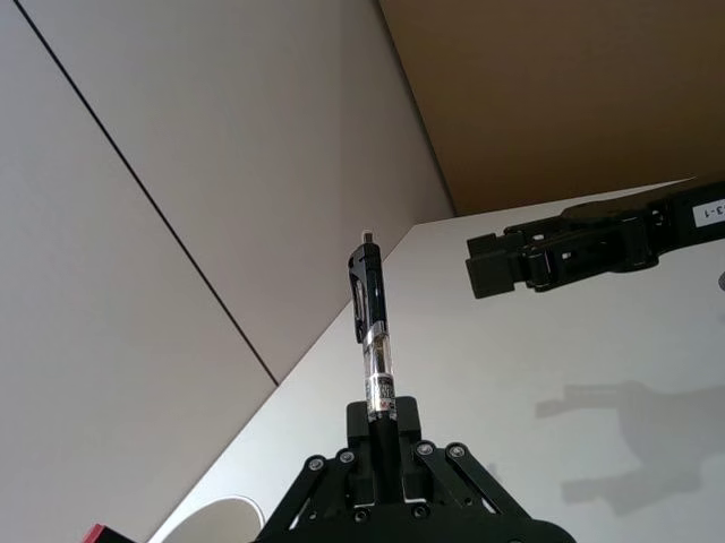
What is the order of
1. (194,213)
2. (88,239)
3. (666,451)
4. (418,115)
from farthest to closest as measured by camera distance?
(418,115)
(194,213)
(88,239)
(666,451)

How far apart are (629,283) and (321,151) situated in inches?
17.33

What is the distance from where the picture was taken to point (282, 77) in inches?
24.08

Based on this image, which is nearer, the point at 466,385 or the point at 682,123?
the point at 466,385

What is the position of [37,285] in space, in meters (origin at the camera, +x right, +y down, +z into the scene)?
(-0.293, 0.019, 0.396)

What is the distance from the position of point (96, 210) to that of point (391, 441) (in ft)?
1.34

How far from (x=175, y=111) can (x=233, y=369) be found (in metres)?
0.31

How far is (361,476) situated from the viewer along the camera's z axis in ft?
0.49

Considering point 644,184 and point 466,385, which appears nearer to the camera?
point 466,385

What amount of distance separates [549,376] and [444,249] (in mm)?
332

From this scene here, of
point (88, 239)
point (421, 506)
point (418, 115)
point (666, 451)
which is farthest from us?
point (418, 115)

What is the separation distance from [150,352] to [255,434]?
0.506 ft

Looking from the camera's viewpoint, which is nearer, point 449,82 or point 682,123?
point 682,123

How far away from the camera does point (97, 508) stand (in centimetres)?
42.1

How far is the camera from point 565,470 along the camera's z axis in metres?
0.34

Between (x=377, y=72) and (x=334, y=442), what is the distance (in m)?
0.59

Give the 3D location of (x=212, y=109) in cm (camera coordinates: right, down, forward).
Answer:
(-18.3, -18.7, 53.3)

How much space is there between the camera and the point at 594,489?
314mm

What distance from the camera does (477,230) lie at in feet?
2.42

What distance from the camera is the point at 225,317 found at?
0.54m

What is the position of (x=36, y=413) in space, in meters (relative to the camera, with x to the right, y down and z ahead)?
(-0.289, 0.131, 0.389)

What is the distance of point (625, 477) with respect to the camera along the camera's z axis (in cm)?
31.2

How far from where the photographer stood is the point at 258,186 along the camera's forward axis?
58.4 centimetres
